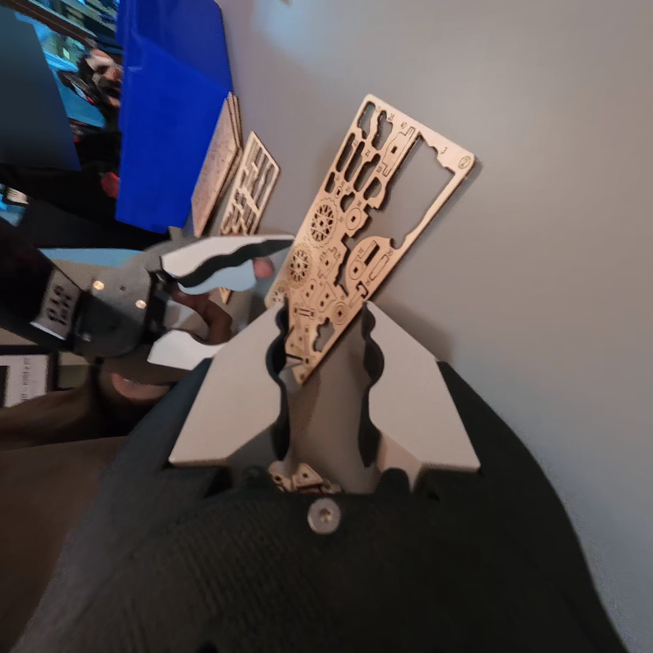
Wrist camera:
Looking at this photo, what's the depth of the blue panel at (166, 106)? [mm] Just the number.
323
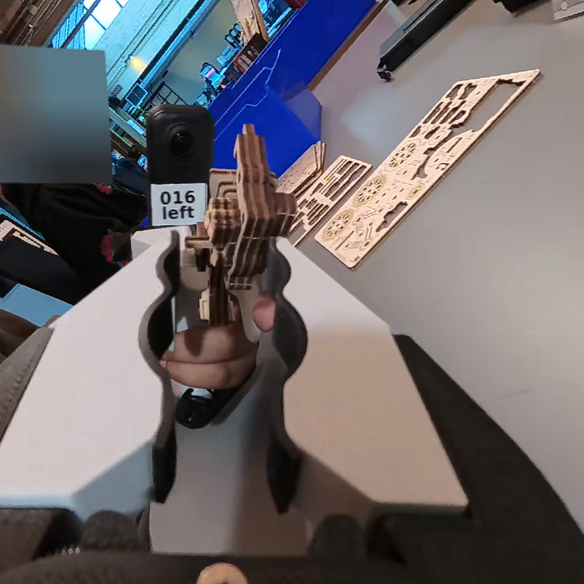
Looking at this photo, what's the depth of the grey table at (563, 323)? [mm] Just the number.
183
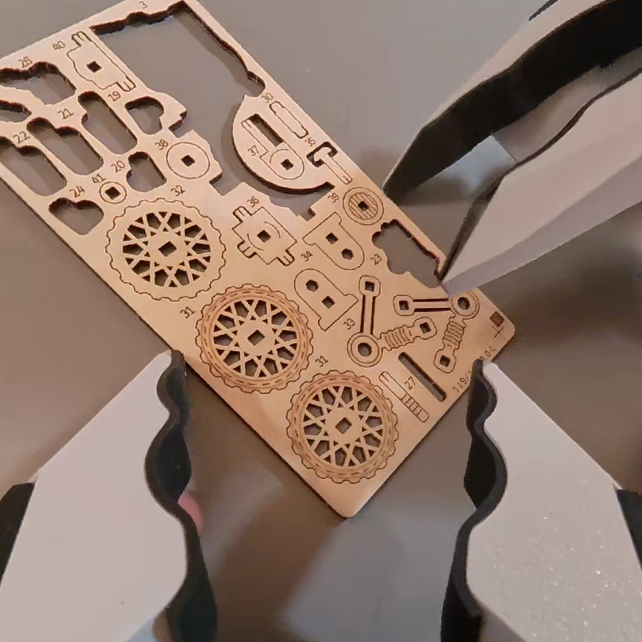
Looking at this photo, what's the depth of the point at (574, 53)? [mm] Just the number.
171
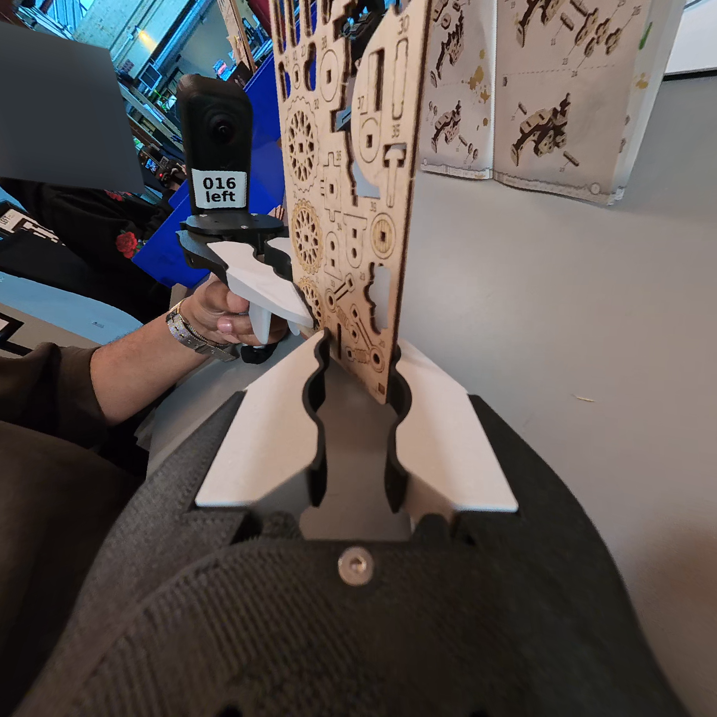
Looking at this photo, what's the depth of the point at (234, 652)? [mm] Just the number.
41
